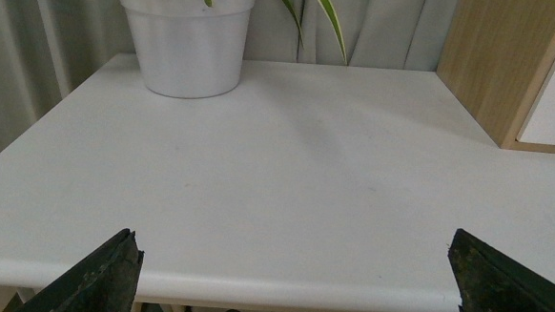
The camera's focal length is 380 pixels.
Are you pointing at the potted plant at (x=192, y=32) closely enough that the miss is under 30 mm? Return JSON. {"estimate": false}
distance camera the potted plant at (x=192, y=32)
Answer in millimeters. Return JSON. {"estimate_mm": 462}
